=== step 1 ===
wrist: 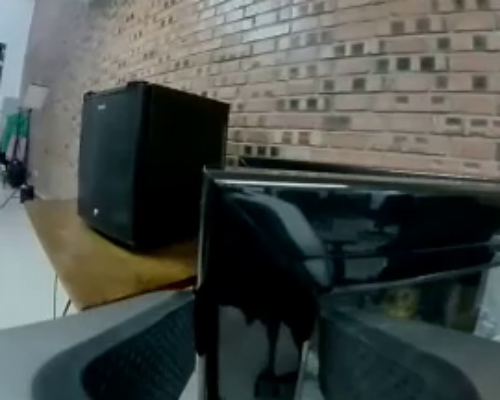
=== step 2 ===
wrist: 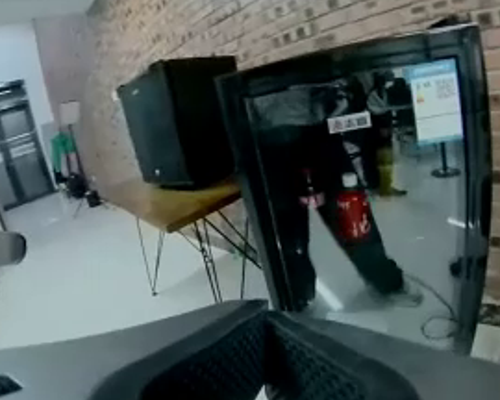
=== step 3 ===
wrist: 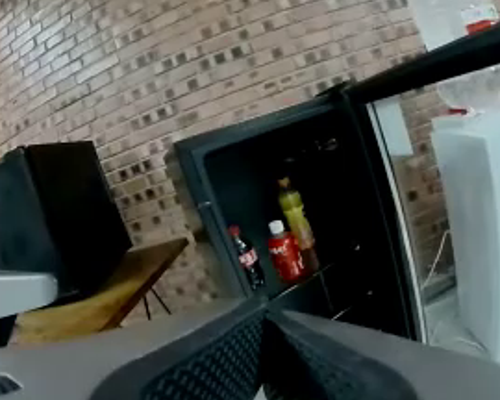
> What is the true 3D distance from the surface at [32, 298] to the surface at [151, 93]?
107.7 cm
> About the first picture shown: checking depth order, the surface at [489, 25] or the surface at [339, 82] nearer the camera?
The surface at [489, 25]
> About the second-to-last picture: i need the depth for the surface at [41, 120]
442.2 cm
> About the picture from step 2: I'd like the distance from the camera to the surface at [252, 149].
43.2 cm
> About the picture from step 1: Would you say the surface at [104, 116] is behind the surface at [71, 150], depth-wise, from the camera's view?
No
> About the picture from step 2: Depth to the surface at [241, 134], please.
42.4 cm
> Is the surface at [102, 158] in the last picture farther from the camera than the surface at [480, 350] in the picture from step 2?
Yes
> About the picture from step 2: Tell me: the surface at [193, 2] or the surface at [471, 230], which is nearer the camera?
The surface at [471, 230]
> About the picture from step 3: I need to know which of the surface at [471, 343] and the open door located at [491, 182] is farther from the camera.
The surface at [471, 343]
